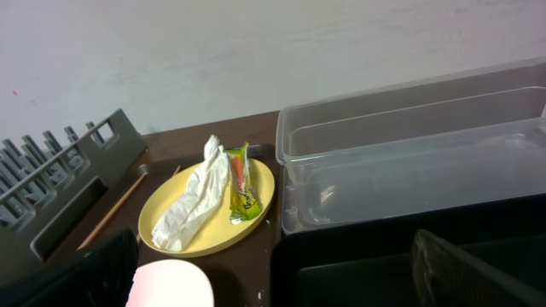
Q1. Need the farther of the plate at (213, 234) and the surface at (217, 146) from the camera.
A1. surface at (217, 146)

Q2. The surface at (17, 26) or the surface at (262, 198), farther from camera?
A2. surface at (17, 26)

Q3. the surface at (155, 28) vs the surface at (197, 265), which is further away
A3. surface at (155, 28)

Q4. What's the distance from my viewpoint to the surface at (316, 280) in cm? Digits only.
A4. 25.4

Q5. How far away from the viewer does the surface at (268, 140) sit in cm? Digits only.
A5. 51.6

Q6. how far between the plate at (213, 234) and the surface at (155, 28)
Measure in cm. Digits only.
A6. 44.7

